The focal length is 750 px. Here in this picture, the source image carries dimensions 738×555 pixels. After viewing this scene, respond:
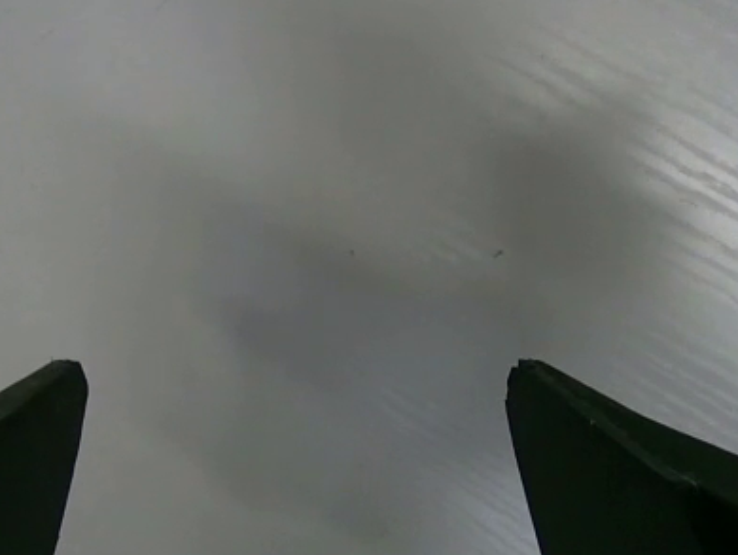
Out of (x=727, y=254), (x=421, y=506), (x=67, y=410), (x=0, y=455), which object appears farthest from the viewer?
(x=421, y=506)

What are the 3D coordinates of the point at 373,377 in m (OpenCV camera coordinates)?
(0.001, 0.029, 0.219)

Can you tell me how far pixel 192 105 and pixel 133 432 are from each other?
0.358 feet

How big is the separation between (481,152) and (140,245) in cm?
10.9

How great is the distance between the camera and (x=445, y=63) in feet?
0.657

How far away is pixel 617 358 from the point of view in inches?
7.89

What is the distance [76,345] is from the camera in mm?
244

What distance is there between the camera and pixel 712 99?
18.6 cm

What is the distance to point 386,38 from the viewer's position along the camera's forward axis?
0.203 m

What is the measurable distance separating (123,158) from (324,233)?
7.0cm

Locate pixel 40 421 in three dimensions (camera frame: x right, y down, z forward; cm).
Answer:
(-5.5, 2.4, 12.1)

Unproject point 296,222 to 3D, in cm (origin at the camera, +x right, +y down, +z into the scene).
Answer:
(-2.2, -1.6, 21.8)

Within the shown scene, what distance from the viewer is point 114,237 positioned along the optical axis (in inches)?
9.23

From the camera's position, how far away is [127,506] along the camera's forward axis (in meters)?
0.248

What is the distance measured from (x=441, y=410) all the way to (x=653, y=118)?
0.095 meters

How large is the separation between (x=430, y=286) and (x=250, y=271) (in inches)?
2.15

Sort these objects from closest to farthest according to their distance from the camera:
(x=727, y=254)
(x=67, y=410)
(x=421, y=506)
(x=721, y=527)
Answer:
1. (x=721, y=527)
2. (x=67, y=410)
3. (x=727, y=254)
4. (x=421, y=506)

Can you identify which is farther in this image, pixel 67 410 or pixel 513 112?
pixel 513 112

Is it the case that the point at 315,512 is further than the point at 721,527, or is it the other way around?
the point at 315,512

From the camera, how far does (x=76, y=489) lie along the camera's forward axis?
0.253 meters

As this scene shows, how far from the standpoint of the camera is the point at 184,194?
226 mm

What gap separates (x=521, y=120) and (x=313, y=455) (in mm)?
115

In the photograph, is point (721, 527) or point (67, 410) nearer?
point (721, 527)
